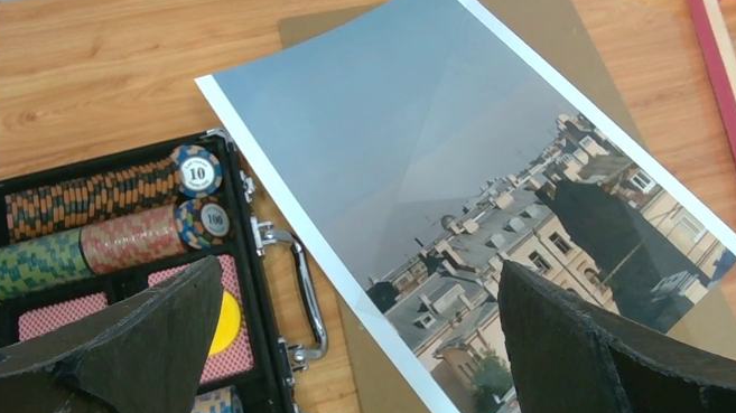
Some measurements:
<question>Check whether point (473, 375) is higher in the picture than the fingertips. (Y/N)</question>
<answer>N.</answer>
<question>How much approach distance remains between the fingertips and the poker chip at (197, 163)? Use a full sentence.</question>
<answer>The fingertips would come level with the poker chip at (197, 163) after a forward move of 199 millimeters.</answer>
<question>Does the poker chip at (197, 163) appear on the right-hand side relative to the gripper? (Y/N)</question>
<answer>N.</answer>
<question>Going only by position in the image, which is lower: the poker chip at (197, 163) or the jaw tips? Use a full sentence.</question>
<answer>The jaw tips are lower in the image.</answer>
